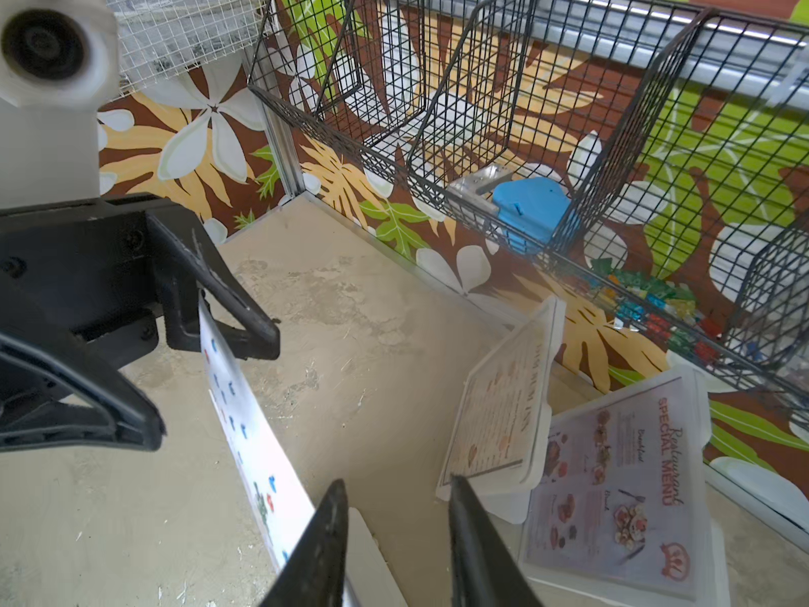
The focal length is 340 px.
Question: Forward gap along the approach axis between gripper tips and the pinkish SPECIAL MENU at pixel (611, 521)? Round it.
Answer: Approximately 12 cm

Question: How far must the arm move sideways so the gripper is aligned with the pinkish SPECIAL MENU at pixel (611, 521)? Round it.
Answer: Right by 18 cm

Question: To point my fingers straight at the pinkish SPECIAL MENU at pixel (611, 521), up or down in my image?
Answer: Down

